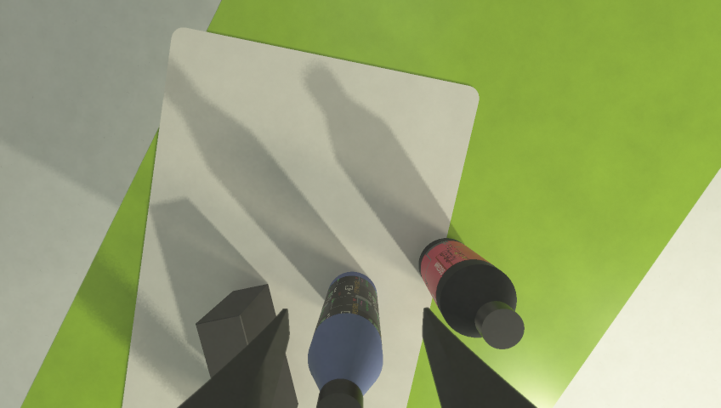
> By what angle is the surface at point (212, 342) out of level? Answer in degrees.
0 deg
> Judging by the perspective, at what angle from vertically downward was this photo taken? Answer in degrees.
6 deg
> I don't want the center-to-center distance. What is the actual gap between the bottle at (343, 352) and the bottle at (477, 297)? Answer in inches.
2.2 in
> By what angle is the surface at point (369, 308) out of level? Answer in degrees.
90 deg
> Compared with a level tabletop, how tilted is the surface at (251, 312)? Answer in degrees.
90 deg
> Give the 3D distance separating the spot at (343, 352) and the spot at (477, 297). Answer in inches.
4.3 in
